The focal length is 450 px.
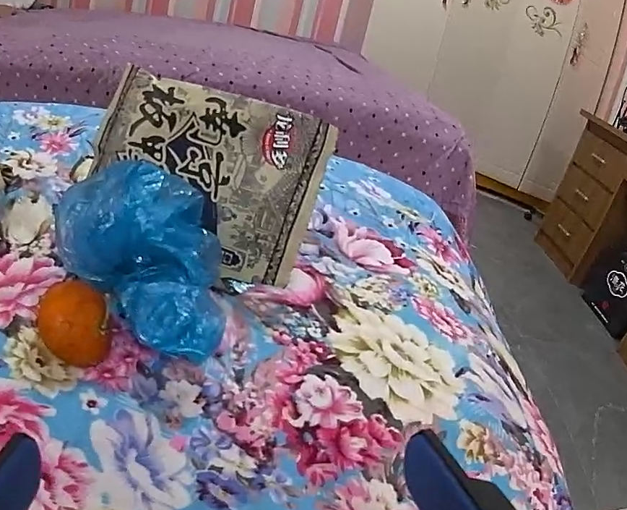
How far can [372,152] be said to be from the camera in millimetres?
954

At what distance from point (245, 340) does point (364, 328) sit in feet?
0.197

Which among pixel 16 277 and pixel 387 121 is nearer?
pixel 16 277

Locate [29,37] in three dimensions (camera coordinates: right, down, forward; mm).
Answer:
(-694, -601, 890)

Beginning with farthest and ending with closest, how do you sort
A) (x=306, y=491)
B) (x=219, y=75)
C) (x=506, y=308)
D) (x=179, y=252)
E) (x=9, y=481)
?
(x=506, y=308)
(x=219, y=75)
(x=179, y=252)
(x=306, y=491)
(x=9, y=481)

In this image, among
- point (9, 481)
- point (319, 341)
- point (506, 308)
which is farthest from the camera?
point (506, 308)

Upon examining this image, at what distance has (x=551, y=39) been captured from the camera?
2121 millimetres

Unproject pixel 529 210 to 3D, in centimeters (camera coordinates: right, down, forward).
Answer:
(135.3, -30.1, 253.8)

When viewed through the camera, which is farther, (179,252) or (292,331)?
(292,331)

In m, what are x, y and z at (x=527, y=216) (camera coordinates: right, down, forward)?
(1.293, -0.252, 2.448)

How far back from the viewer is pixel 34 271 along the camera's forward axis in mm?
189

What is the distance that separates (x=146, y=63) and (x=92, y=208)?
2.765 feet

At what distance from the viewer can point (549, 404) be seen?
3.486 ft

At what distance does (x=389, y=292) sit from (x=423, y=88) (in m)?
2.269

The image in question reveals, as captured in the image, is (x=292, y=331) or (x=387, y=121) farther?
(x=387, y=121)

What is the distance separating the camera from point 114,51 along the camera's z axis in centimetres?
84.8

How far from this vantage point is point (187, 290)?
16.7 cm

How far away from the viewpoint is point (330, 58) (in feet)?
5.067

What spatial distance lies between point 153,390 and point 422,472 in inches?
4.22

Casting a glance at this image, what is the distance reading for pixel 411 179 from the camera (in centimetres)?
98.9

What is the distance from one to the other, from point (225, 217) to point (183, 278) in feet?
0.179

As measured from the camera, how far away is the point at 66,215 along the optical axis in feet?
0.540

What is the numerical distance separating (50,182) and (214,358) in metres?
0.173
